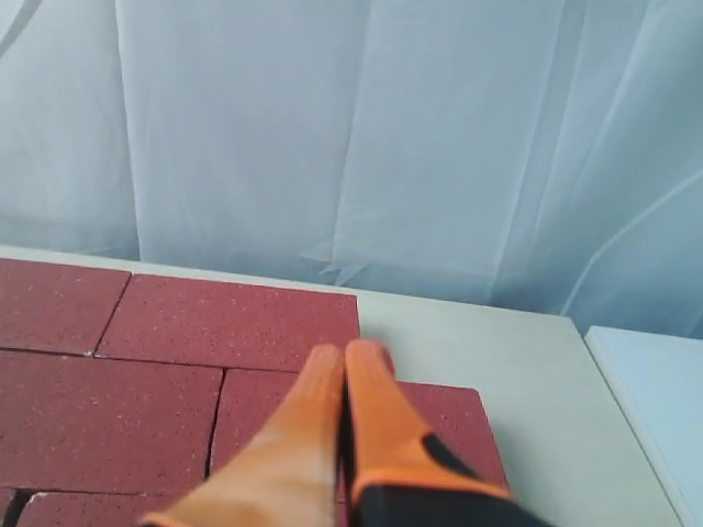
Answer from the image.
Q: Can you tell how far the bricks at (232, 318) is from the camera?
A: ~54.0 centimetres
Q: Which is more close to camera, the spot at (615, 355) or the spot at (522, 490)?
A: the spot at (522, 490)
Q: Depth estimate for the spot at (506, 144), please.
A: ~60.7 centimetres
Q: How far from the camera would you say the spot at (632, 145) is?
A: ~60.6 centimetres
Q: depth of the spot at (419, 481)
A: ~6.9 centimetres
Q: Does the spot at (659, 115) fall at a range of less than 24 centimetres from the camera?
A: no
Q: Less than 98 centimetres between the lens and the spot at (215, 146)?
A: yes
